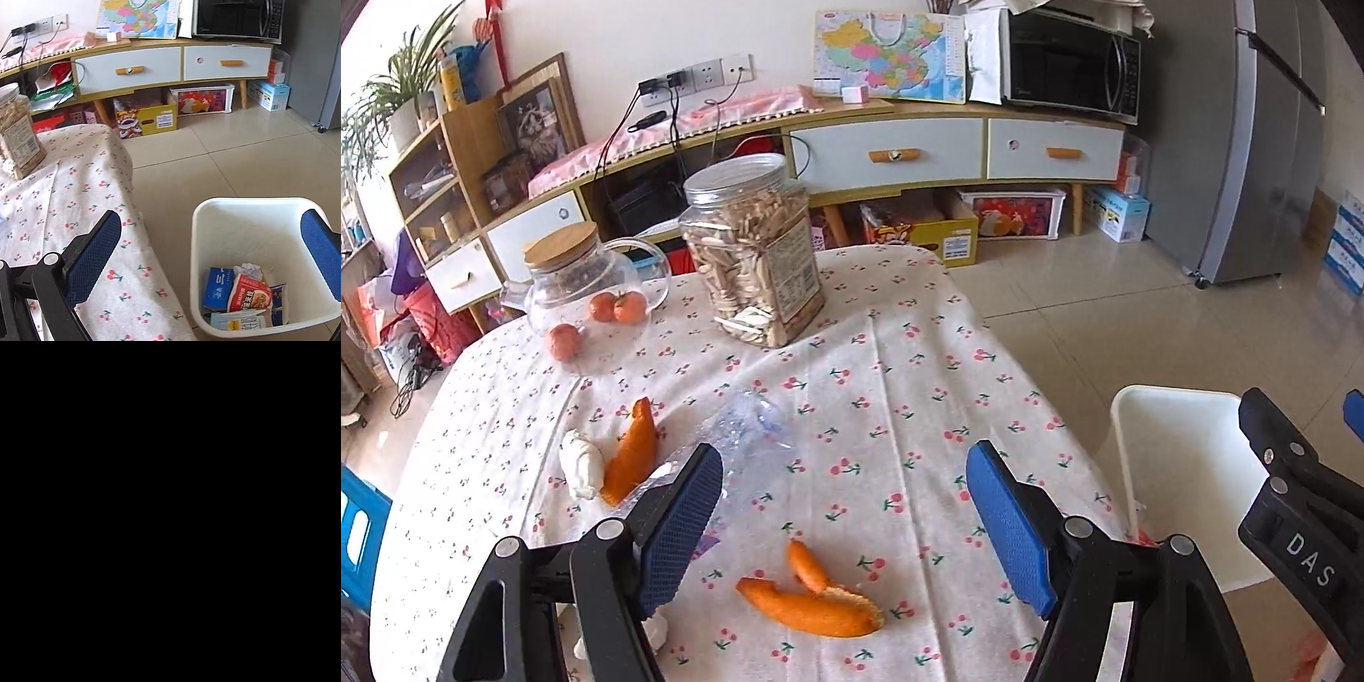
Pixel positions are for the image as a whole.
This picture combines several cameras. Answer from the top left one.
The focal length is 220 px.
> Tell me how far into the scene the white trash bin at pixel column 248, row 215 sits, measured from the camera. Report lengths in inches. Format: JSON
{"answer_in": 14.2}
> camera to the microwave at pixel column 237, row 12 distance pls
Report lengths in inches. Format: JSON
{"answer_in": 29.8}
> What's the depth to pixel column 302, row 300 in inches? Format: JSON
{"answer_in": 12.4}
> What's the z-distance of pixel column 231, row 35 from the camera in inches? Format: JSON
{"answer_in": 32.5}
